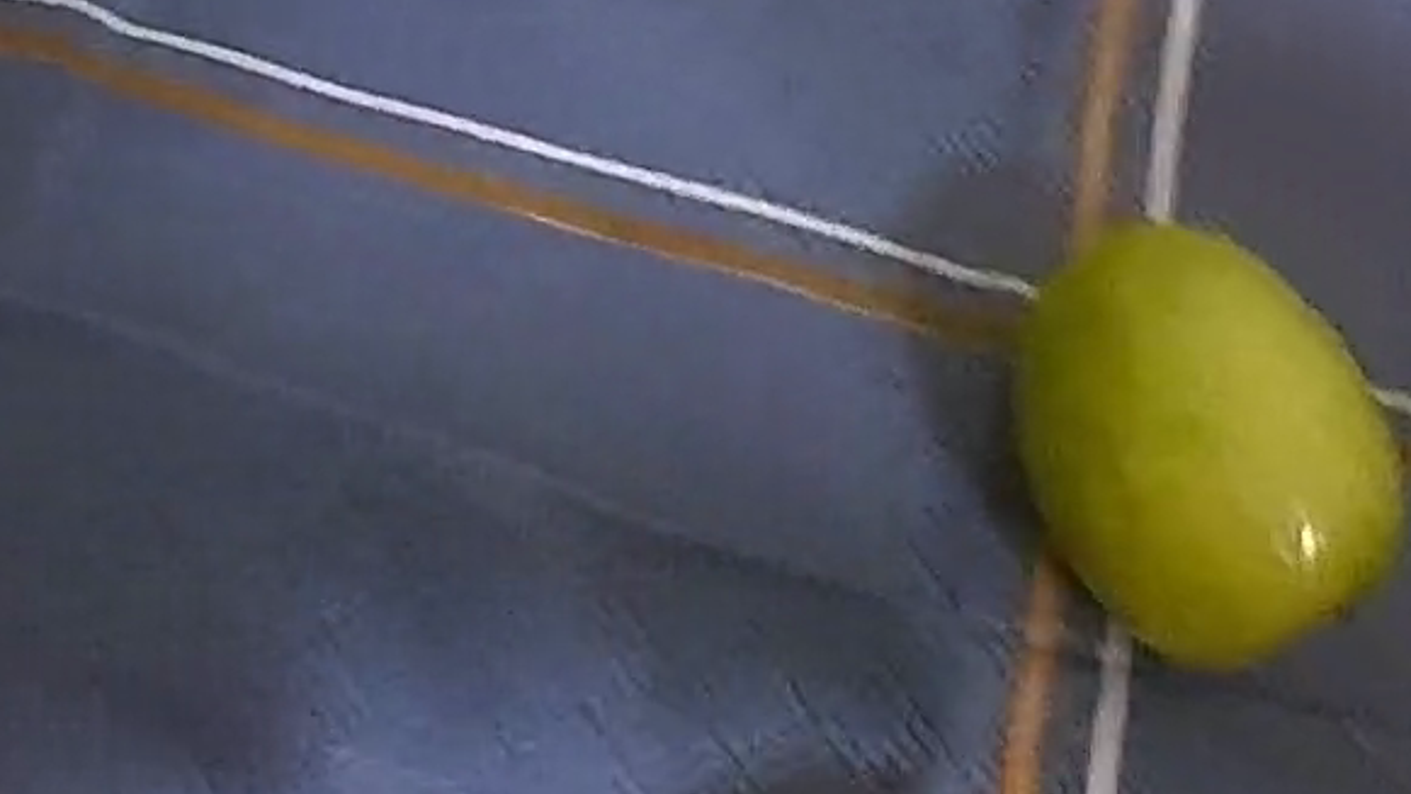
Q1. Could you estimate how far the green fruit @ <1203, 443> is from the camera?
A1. approx. 14.7 centimeters

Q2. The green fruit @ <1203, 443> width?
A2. approx. 3.8 centimeters

